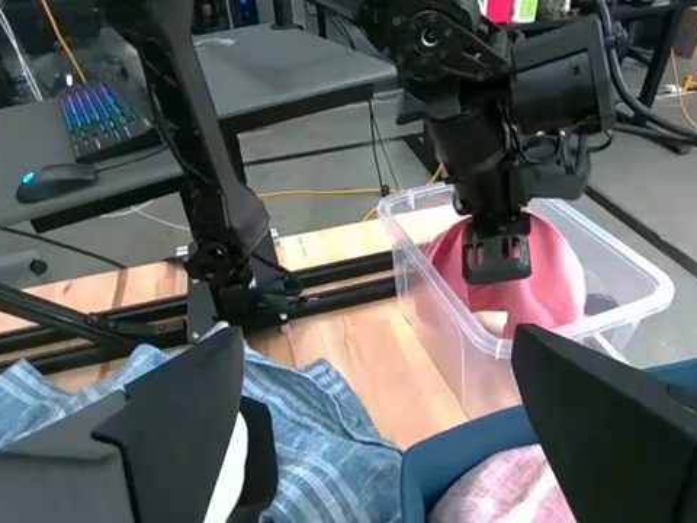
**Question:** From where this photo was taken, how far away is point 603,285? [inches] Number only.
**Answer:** 18.1

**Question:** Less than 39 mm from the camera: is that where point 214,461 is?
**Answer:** No.

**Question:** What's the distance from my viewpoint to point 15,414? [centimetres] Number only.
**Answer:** 48.5

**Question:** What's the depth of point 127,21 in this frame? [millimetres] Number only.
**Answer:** 376

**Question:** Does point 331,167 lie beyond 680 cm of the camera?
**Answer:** No.

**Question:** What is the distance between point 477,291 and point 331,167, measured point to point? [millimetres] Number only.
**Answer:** 2393

